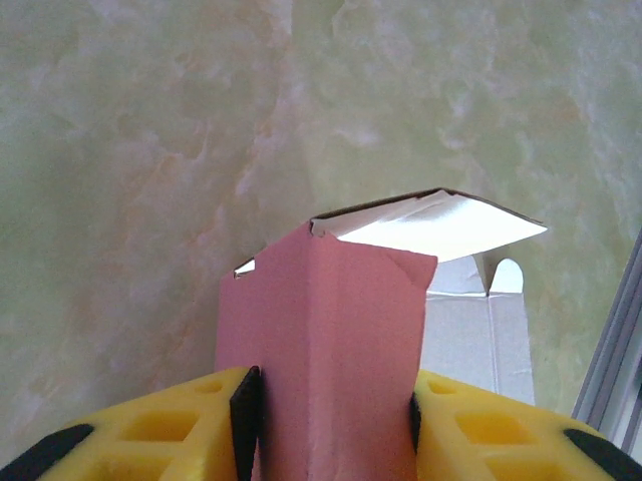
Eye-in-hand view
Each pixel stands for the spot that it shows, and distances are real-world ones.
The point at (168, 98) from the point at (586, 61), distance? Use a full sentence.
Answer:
Measured in 3D, the distance from the point at (168, 98) to the point at (586, 61) is 12.7 in.
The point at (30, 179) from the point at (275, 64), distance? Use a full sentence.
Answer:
Measured in 3D, the distance from the point at (30, 179) to the point at (275, 64) is 5.0 in.
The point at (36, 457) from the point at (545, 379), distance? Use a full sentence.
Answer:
Measured in 3D, the distance from the point at (36, 457) to the point at (545, 379) is 10.5 in.
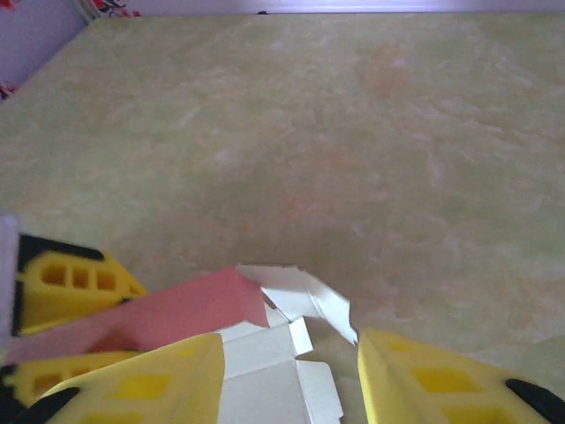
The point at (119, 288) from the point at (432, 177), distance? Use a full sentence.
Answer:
Measured in 3D, the distance from the point at (119, 288) to the point at (432, 177) is 11.1 in.
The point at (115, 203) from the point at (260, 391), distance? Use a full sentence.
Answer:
Measured in 3D, the distance from the point at (115, 203) to the point at (260, 391) is 10.7 in.
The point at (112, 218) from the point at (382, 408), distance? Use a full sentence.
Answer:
Measured in 3D, the distance from the point at (112, 218) to the point at (382, 408) is 15.0 in.
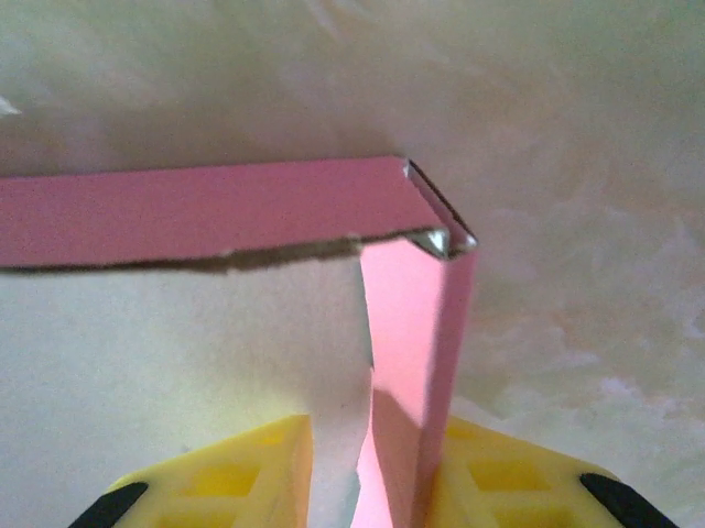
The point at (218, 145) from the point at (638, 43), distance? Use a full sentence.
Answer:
Measured in 3D, the distance from the point at (218, 145) to the point at (638, 43) is 2.6 in.
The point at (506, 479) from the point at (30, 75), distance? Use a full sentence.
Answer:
Measured in 3D, the distance from the point at (506, 479) to the point at (30, 75) is 3.6 in.
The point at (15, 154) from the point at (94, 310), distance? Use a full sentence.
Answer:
Measured in 3D, the distance from the point at (15, 154) to the point at (94, 310) is 1.1 in.
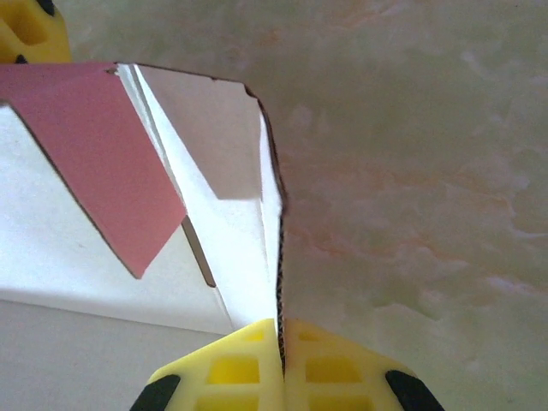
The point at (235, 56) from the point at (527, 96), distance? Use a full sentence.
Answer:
Measured in 3D, the distance from the point at (235, 56) to the point at (527, 96) is 6.1 in.
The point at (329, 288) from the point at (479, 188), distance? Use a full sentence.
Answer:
Measured in 3D, the distance from the point at (329, 288) to the point at (479, 188) is 3.3 in.
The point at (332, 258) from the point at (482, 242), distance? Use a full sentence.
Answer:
Measured in 3D, the distance from the point at (332, 258) to the point at (482, 242) is 2.6 in.
